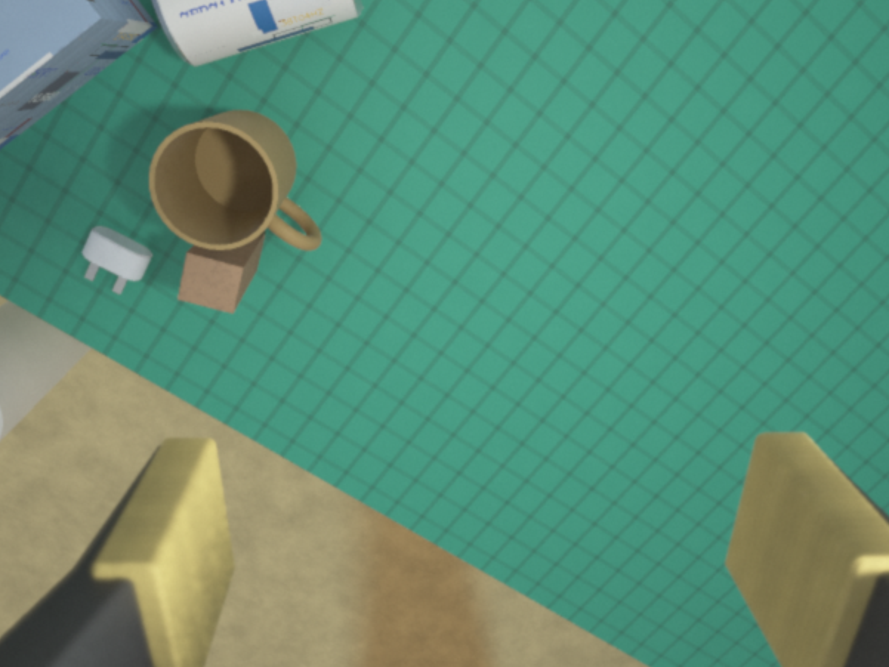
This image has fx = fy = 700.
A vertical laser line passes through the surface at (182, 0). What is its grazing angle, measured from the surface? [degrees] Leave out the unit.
87
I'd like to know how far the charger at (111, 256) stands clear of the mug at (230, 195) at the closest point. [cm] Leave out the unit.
6
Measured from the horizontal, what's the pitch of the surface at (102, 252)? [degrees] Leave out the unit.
1
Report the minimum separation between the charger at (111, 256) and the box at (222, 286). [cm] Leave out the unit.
4
